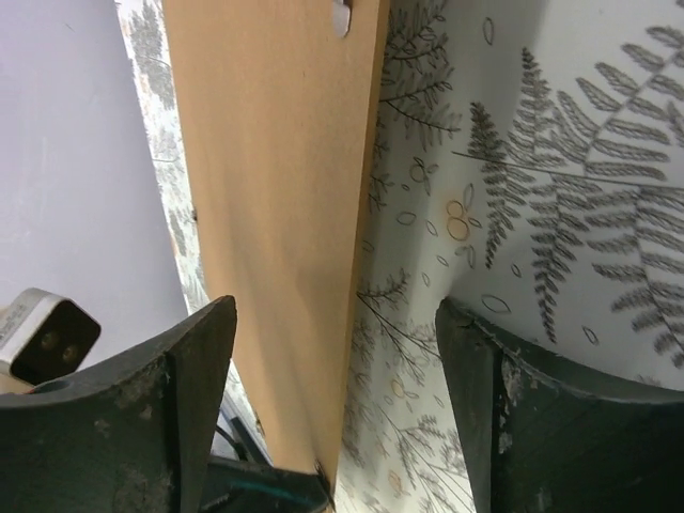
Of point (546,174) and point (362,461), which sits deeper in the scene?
Point (362,461).
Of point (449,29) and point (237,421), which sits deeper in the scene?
Point (237,421).
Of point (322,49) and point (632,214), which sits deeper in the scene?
Point (322,49).
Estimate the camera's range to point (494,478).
Around 0.097 metres.
